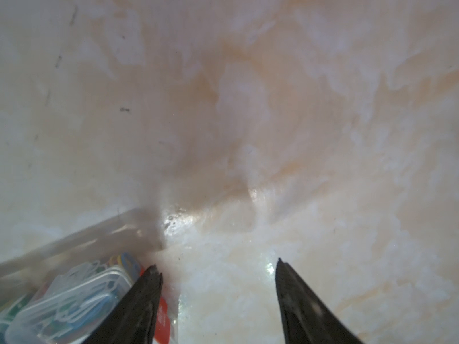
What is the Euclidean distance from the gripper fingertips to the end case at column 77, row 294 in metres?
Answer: 0.064 meters
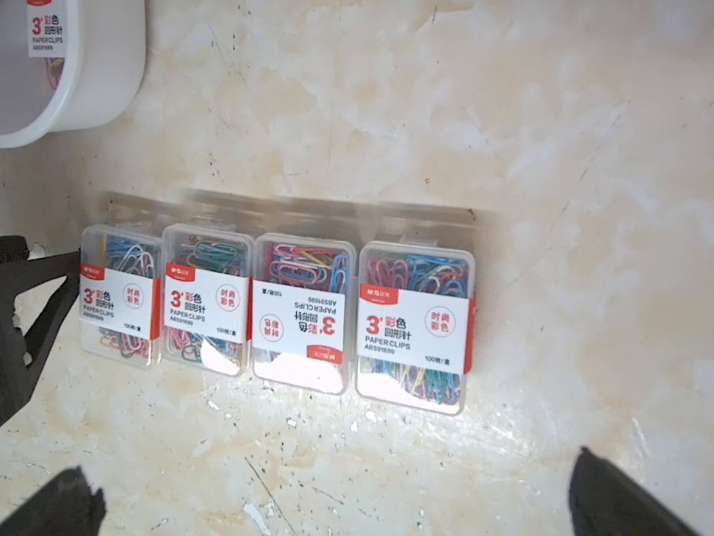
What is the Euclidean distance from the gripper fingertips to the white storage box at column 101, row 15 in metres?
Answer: 0.215 meters
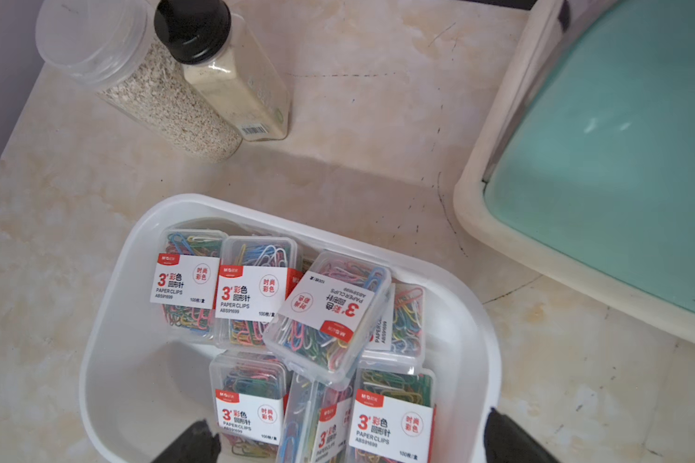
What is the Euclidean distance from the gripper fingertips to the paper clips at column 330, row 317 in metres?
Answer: 0.080 meters
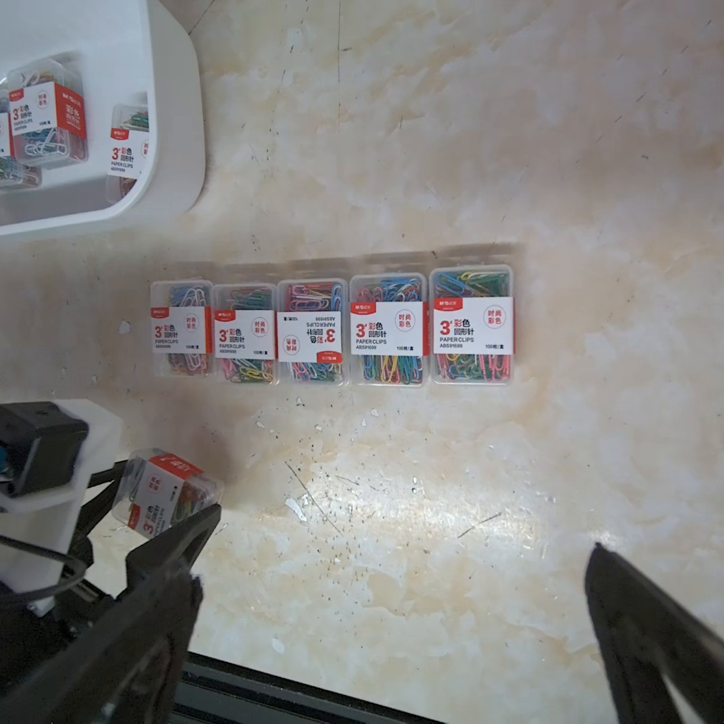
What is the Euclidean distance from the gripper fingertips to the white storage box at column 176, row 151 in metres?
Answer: 0.291 meters
